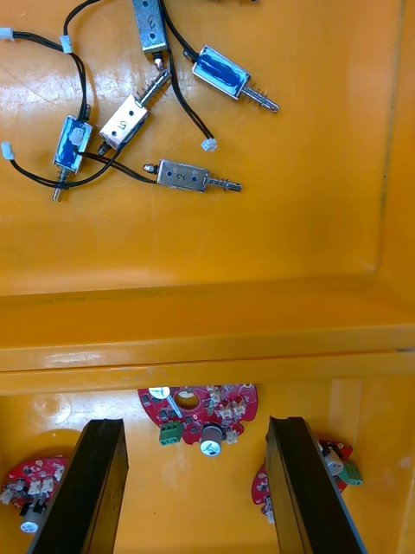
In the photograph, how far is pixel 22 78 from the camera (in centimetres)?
19.8

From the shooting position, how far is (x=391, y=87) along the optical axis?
202mm

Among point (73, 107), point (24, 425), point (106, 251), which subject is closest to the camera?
point (73, 107)

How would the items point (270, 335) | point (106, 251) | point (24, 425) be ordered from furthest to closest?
point (24, 425) → point (106, 251) → point (270, 335)

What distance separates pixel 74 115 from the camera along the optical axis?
0.20 m

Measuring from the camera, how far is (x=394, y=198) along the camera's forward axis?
0.707ft

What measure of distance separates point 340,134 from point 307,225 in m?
0.06

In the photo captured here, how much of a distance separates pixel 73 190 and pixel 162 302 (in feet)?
0.30

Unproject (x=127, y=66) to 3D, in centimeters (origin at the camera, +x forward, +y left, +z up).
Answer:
(19.7, 4.2, 11.9)

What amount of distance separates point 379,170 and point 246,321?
0.13 m

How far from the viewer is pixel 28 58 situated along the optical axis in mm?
195

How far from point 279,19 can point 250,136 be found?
6.4 centimetres

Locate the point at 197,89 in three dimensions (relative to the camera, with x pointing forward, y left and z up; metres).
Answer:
(0.202, 0.001, 0.107)

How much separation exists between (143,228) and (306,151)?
4.56 inches

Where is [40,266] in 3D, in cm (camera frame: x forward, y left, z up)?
(23.5, 11.1, 0.2)

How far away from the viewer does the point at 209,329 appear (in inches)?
7.36

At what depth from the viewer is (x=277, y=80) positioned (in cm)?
20.1

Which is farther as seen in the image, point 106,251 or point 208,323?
point 106,251

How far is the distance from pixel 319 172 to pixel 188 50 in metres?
0.11

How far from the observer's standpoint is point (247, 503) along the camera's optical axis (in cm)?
30.3

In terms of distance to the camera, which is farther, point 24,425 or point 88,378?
point 24,425

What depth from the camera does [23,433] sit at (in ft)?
0.91
